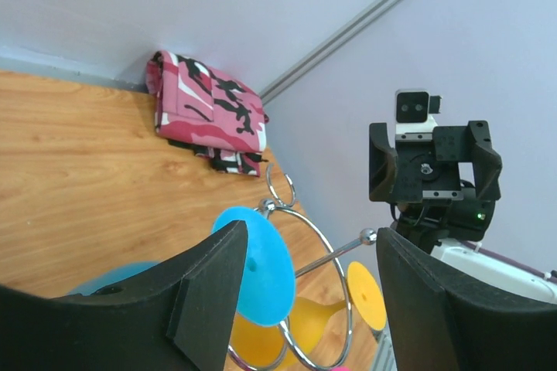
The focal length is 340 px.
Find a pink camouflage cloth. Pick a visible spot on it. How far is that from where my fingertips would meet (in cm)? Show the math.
Where the fingertips would meet: pixel (309, 230), depth ≈ 14.9 cm
Pink camouflage cloth: pixel (210, 117), depth ≈ 61.7 cm
Ahead = object depth − fingertip depth = 61.7 − 14.9 = 46.8 cm
Right of the fingertips ≈ -18.6 cm
Down from the fingertips ≈ -15.0 cm
Total distance = √(ahead² + right² + down²) = √(46.8² + (-18.6)² + (-15.0)²) = 52.5 cm
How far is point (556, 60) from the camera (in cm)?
68.3
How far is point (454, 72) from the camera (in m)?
0.76
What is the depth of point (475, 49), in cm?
73.8
